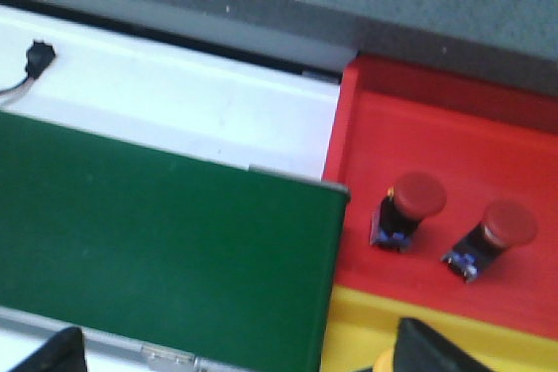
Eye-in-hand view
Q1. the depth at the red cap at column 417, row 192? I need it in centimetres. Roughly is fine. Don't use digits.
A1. Thirty-six centimetres.

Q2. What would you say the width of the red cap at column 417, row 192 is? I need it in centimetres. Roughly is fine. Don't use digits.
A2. Four centimetres.

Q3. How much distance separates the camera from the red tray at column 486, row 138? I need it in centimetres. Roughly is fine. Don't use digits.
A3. Forty-eight centimetres.

